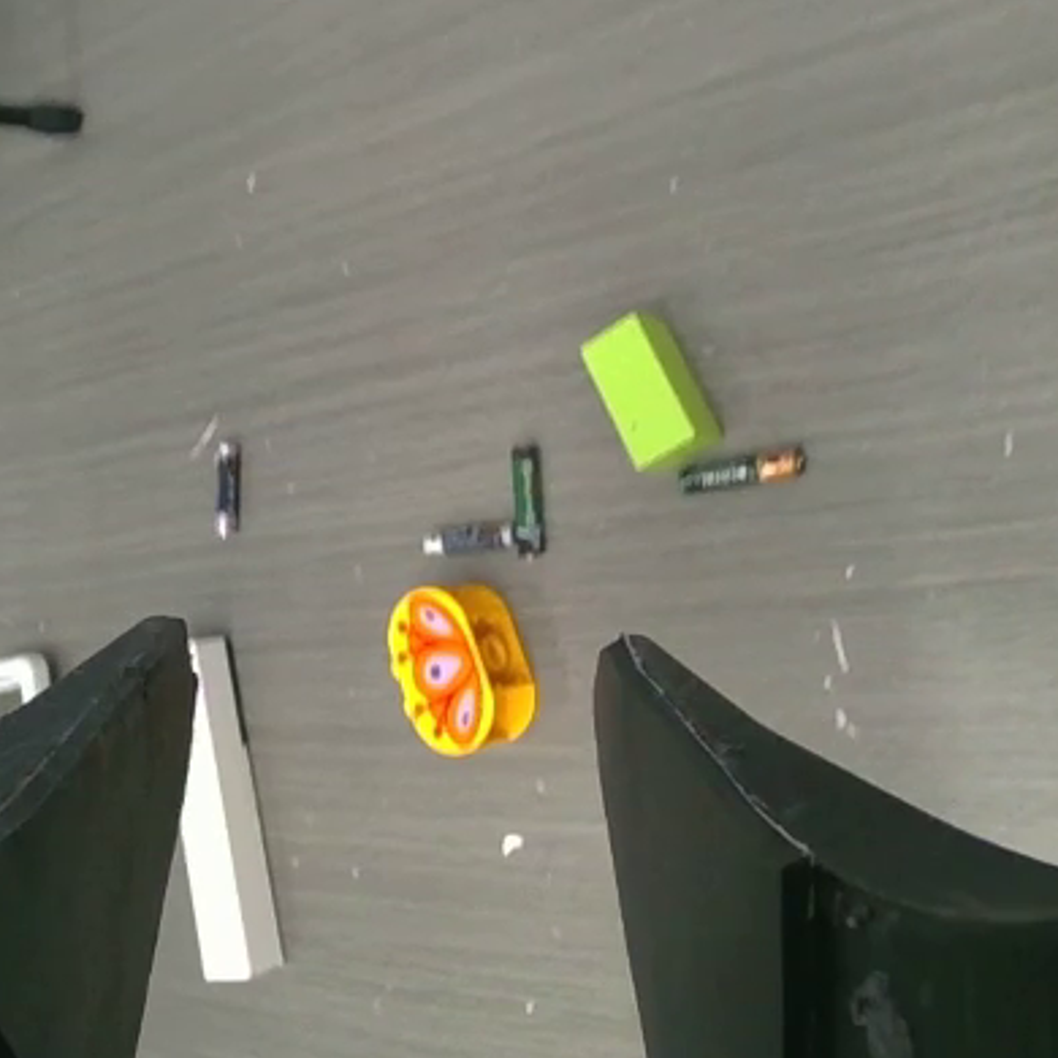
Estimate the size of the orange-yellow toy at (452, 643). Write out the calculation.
Real size ≈ 6.3 cm
Edges: (433, 586), (486, 745)
Size in the image = √((486 - 433)² + (745 - 586)²) = 168 px
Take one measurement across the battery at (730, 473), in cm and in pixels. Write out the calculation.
Real size ≈ 4.3 cm
Edges: (682, 482), (805, 461)
Size in the image = √((805 - 682)² + (482 - 461)²) = 125 px
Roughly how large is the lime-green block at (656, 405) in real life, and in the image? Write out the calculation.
Real size ≈ 5.4 cm
Edges: (616, 324), (682, 458)
Size in the image = √((682 - 616)² + (458 - 324)²) = 149 px
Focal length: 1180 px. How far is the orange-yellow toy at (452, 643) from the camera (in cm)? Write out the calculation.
Depth = focal length × real size / size in the image = 1180 × 6.3 / 168 = 44.2 cm
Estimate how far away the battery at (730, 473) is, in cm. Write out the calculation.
Depth = focal length × real size / size in the image = 1180 × 4.3 / 125 = 40.6 cm
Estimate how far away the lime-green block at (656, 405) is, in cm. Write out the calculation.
Depth = focal length × real size / size in the image = 1180 × 5.4 / 149 = 42.8 cm
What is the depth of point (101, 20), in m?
0.626
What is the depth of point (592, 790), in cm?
44.6
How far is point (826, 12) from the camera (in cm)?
40.0
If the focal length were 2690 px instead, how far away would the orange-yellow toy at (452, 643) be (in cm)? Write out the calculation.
Depth = focal length × real size / size in the image = 2690 × 6.3 / 168 = 100.9 cm
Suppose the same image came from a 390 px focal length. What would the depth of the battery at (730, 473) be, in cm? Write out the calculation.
Depth = focal length × real size / size in the image = 390 × 4.3 / 125 = 13.4 cm
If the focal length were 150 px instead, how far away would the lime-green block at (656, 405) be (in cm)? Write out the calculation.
Depth = focal length × real size / size in the image = 150 × 5.4 / 149 = 5.4 cm
